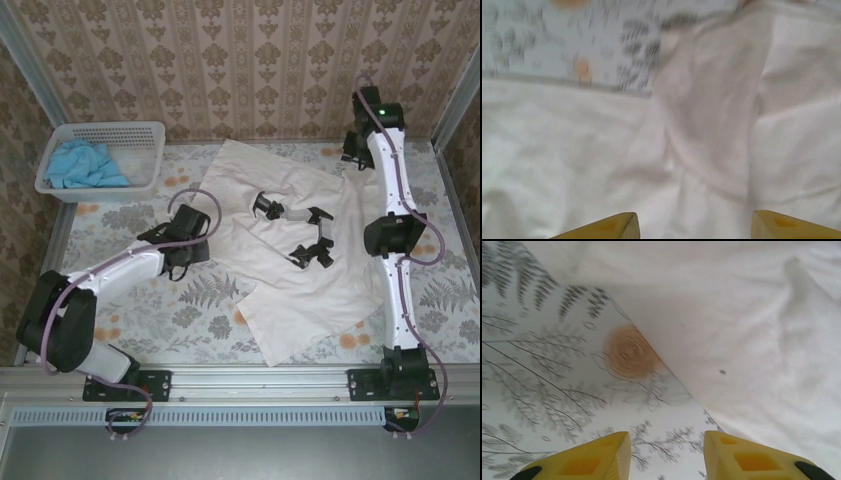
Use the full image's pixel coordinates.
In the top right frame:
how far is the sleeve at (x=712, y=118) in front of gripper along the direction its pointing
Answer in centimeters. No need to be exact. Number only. 13
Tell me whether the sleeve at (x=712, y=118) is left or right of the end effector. right
